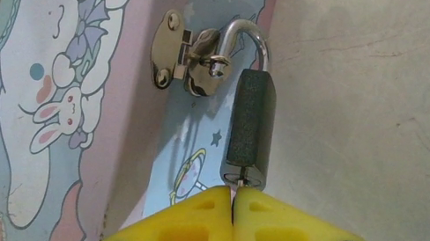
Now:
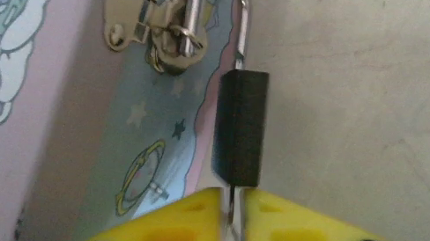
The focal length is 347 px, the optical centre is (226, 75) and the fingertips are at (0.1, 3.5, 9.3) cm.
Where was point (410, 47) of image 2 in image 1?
[417, 36]
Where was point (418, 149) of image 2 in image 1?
[427, 125]
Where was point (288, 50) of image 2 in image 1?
[309, 46]
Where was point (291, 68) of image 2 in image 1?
[313, 61]
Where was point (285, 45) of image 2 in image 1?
[307, 41]
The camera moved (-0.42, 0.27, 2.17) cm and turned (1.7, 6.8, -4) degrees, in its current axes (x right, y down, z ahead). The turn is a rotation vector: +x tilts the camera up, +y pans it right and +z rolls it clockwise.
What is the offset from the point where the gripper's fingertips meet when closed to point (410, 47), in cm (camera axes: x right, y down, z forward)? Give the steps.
Same point in image 1: (417, 36)
Lens distortion: small
With the camera's turn undone = (417, 36) rotated by (-1.7, -6.8, 4) degrees = (368, 60)
Parallax in x = 368 - 410 = -42 px
Pixels from centre = 368 - 226 = 142 px
Depth = (focal length · move right - pixels from centre · move ahead) / parallax = (347 · (-0.42) - 142 · 2.17) / (-42) = (-145.74 - 308.14) / (-42) = -453.88 / (-42) = 10.8 cm
Right of the camera = (x - centre x) · depth / focal length = (410 - 226) · 10.8 / 347 = 5.7 cm
Down from the camera = (y - centre y) · depth / focal length = (47 - 75) · 10.8 / 347 = -0.9 cm
From the fingertips = (right, down, depth) - fingertips = (5.7, -0.9, 10.8) - (0.1, 3.5, 9.3) = (5.6, -4.4, 1.5) cm
Would closing now pinch that exact spot? no
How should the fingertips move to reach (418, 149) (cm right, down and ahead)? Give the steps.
Same point in image 1: (427, 125)
Lens distortion: small
With the camera's turn undone = (427, 125) rotated by (-1.7, -6.8, 4) degrees = (372, 144)
Parallax in x = 372 - 418 = -46 px
Pixels from centre = 372 - 226 = 146 px
Depth = (focal length · move right - pixels from centre · move ahead) / parallax = (347 · (-0.42) - 146 · 2.17) / (-46) = (-145.74 - 316.82) / (-46) = -462.56 / (-46) = 10.1 cm
Right of the camera = (x - centre x) · depth / focal length = (418 - 226) · 10.1 / 347 = 5.6 cm
Down from the camera = (y - centre y) · depth / focal length = (149 - 75) · 10.1 / 347 = 2.2 cm
From the fingertips = (right, down, depth) - fingertips = (5.6, 2.2, 10.1) - (0.1, 3.5, 9.3) = (5.5, -1.3, 0.8) cm
Would closing now pinch that exact spot? no
